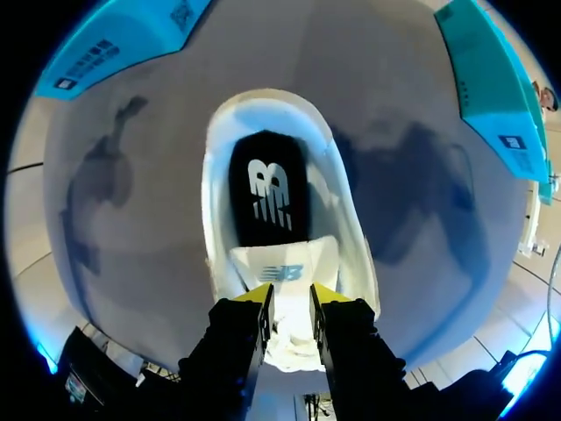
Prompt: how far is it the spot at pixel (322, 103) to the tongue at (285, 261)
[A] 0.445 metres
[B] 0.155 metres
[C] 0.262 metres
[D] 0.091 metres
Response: [B]

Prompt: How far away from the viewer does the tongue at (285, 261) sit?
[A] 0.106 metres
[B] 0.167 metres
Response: [A]

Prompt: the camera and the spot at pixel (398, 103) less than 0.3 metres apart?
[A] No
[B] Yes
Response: [B]

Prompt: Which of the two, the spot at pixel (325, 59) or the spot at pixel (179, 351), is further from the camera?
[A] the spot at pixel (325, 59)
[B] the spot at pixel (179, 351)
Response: [B]

